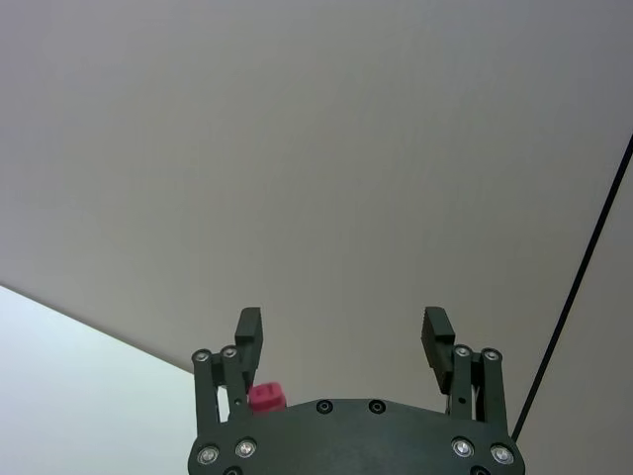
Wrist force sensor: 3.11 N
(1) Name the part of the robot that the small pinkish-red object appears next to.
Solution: The left gripper finger
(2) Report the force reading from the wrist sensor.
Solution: The wrist force sensor reads 3.11 N.
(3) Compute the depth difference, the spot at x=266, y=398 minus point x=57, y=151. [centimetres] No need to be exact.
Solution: Roughly -26 centimetres.
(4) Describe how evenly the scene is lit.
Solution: The lighting is uneven, with a dim grey surface across most of the view and a much brighter area at the lower left.
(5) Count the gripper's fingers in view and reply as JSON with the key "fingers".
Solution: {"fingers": 2}
